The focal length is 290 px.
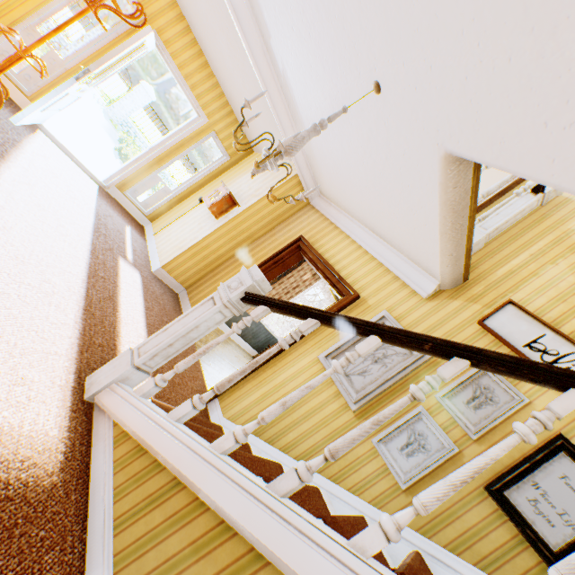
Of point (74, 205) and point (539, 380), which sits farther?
point (74, 205)

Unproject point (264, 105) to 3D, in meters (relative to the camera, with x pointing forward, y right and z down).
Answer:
(4.56, -0.36, -2.89)

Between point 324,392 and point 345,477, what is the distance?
821 millimetres

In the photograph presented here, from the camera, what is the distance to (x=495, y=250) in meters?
3.42

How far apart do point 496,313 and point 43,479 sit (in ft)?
12.7

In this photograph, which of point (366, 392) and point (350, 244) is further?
point (350, 244)

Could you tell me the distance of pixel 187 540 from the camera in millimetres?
1406

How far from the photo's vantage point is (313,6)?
2.37 m

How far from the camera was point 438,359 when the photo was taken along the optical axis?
2.97m

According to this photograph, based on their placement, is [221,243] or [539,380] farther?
[221,243]

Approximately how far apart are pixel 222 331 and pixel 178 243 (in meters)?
2.25

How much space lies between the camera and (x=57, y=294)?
2564 millimetres

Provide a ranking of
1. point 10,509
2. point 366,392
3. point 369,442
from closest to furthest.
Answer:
point 10,509, point 369,442, point 366,392

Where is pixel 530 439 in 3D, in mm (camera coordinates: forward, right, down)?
(1113, 941, 590)

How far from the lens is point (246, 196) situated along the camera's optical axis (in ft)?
16.9

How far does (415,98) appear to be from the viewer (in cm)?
201

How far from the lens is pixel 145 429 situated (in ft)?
5.93

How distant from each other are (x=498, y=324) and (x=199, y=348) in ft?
13.2

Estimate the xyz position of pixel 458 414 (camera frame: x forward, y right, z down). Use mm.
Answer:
(2621, 1560, 1159)

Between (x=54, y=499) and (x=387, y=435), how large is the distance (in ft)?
8.31

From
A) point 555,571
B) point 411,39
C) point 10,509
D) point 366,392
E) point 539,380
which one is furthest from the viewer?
point 366,392

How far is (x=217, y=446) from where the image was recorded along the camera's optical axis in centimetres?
158

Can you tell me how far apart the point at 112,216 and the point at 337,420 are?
15.3 ft
